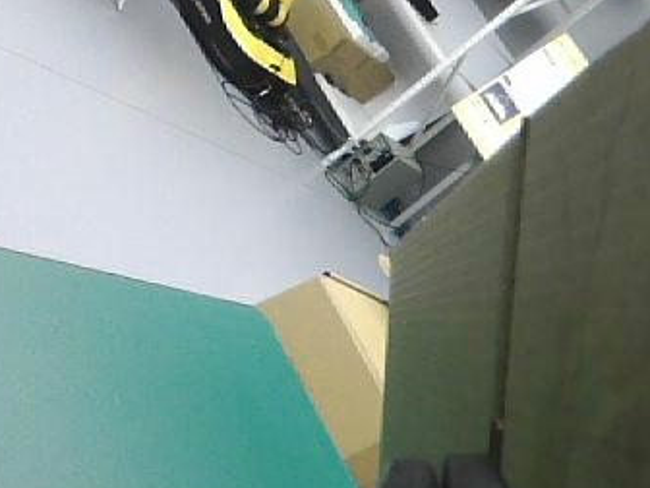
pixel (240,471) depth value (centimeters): 82.4
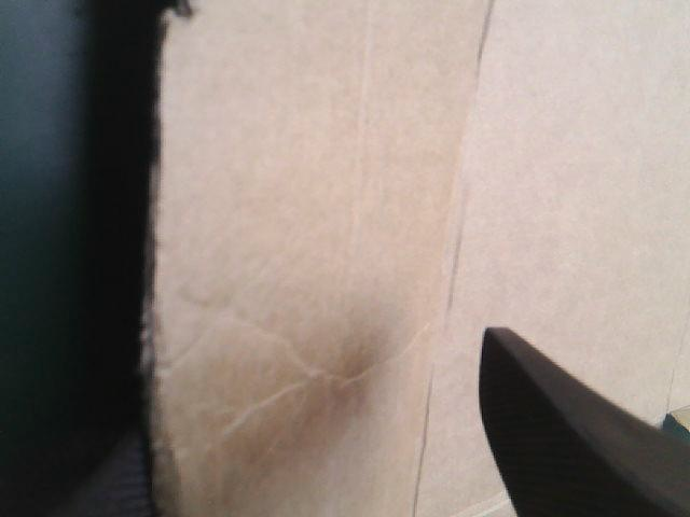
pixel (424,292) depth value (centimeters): 15.6
